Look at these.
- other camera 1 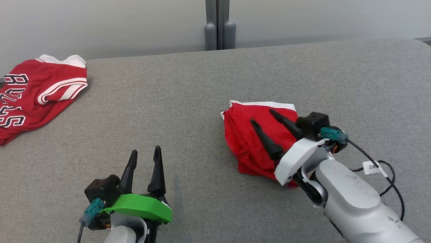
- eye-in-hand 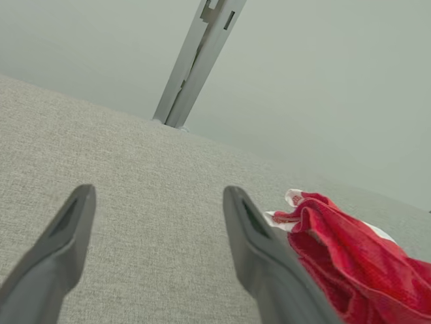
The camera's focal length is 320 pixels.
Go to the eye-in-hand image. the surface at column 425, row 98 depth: 889 mm
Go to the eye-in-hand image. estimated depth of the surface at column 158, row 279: 207 mm
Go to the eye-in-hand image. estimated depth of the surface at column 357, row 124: 884 mm
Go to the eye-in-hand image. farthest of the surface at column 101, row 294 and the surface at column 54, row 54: the surface at column 54, row 54
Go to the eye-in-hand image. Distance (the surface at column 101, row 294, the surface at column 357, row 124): 838 mm
